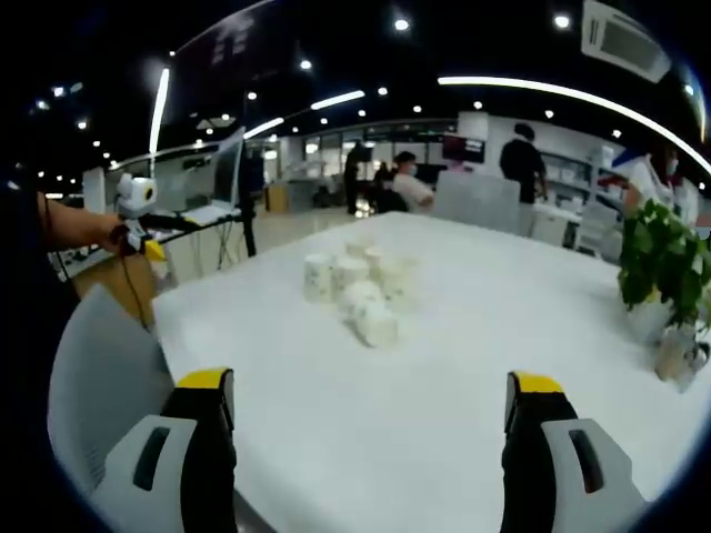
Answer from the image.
Query: what depth is point (x=291, y=465) at
Result: 6.3 inches
Query: Point (x=262, y=174) or point (x=356, y=341): which one is farther away from the camera?
Result: point (x=262, y=174)
Query: Give the depth of point (x=548, y=365) relative to the camera.
Result: 10.2 inches
Query: What depth would a depth sensor at the camera report for point (x=479, y=375)?
Result: 10.6 inches
Query: how far away is point (x=403, y=458) from point (x=253, y=103)
Result: 220.0 inches
Query: what depth is point (x=253, y=103) at
Result: 142.7 inches
